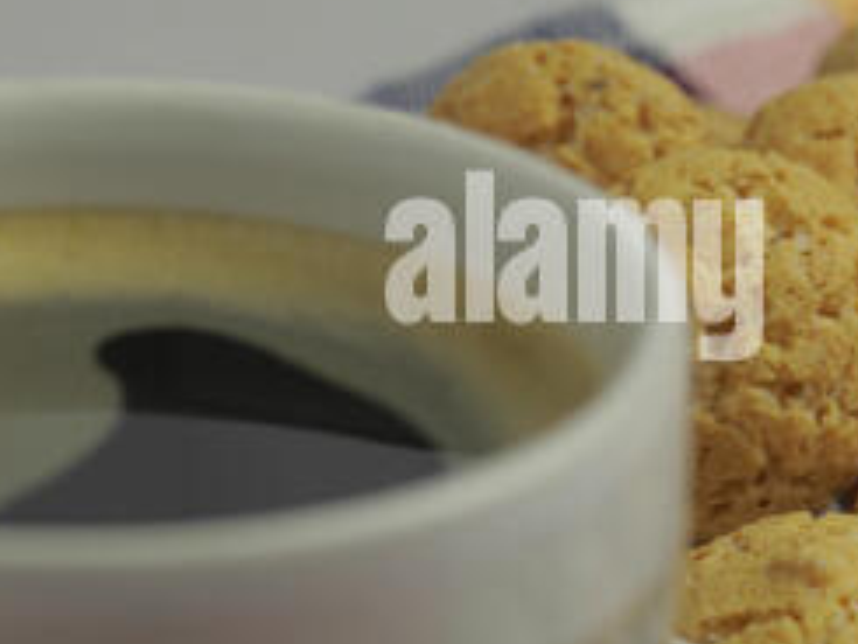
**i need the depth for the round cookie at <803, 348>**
~393 mm

